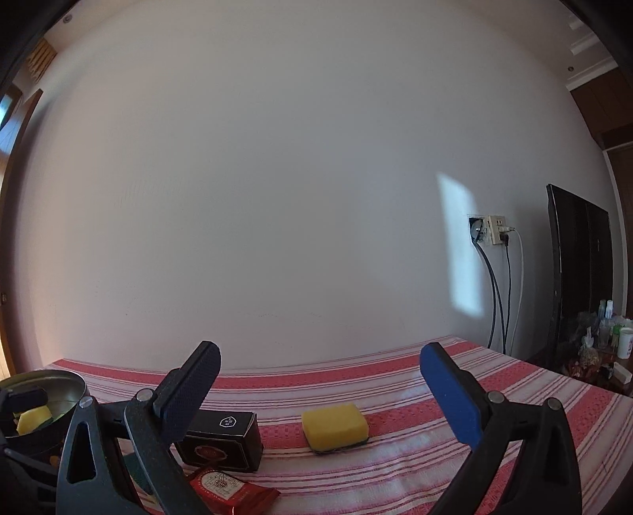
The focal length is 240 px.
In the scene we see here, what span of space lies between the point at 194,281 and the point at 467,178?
694 mm

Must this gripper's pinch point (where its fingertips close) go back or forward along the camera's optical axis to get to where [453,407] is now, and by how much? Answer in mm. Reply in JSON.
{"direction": "back", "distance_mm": 58}

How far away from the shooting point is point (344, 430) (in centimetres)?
20.5

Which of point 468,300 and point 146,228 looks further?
point 468,300

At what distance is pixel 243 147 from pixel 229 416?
1.564ft

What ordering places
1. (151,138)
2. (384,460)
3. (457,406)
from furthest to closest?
1. (151,138)
2. (384,460)
3. (457,406)

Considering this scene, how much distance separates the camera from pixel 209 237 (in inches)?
17.45

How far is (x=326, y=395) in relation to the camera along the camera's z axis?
332mm

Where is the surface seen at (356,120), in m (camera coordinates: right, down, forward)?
(0.083, -0.357, 0.467)

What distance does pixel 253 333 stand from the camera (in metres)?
0.463

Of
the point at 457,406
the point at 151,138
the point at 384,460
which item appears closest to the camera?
the point at 457,406

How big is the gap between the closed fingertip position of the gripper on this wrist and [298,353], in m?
0.368

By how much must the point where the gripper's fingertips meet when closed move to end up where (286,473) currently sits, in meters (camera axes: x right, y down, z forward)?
(-0.033, 0.148, 0.043)

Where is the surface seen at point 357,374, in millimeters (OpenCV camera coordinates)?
(65, 168, 391)

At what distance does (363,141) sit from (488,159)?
1.341 feet

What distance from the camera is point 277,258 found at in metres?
0.461

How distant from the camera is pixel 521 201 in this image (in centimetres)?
55.3

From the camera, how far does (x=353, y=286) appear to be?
481 millimetres

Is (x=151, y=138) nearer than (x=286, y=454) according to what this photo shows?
No

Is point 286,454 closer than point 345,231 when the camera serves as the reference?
Yes

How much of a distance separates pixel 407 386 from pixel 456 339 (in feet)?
0.770

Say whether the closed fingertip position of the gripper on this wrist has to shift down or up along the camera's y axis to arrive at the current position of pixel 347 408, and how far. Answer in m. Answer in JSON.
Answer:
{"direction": "down", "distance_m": 0.107}

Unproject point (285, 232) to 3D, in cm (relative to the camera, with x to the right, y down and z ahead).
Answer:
(-6.6, -8.5, 46.1)

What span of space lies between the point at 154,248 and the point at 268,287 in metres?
0.267

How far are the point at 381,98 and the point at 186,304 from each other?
2.169ft

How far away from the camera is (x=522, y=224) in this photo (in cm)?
55.4

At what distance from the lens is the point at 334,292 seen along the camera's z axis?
47.7cm
